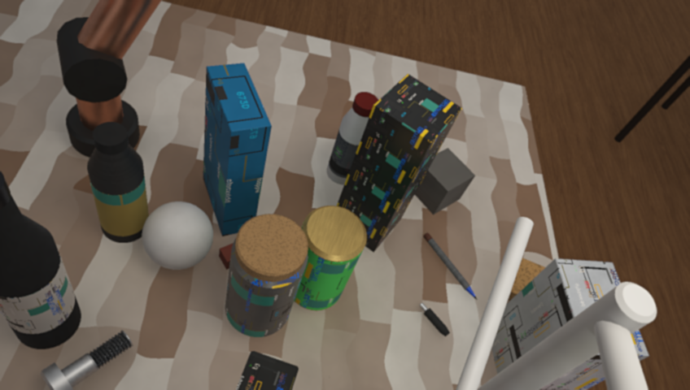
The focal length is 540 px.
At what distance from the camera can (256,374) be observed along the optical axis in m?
0.560

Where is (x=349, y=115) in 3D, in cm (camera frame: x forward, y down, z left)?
(65.5, -9.6, -0.5)

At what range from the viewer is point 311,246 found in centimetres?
52.7

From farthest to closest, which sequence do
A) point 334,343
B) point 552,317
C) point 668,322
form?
point 668,322
point 334,343
point 552,317

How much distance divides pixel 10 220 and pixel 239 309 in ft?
0.727

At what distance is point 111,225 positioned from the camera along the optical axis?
1.922ft

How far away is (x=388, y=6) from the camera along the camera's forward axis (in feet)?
7.198

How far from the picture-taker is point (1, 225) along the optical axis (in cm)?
38.8

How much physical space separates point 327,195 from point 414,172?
0.191 meters

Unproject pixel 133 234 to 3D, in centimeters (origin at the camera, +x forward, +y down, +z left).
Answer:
(60.7, 4.4, 23.7)

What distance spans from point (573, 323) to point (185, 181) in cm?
54.1

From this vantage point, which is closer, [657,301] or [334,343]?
[334,343]

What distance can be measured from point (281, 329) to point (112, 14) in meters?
0.370

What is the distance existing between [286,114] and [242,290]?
1.156ft

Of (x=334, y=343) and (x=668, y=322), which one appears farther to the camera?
(x=668, y=322)

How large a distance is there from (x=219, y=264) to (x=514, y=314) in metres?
0.336

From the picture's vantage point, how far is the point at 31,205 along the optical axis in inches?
24.28

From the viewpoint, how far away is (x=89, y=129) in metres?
0.653

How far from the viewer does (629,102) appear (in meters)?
2.171

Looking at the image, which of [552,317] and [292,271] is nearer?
[292,271]

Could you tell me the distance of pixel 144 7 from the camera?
54.4cm

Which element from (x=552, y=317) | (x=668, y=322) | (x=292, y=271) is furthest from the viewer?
(x=668, y=322)

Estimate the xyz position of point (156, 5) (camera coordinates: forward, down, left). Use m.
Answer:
(0.554, -0.194, 0.192)
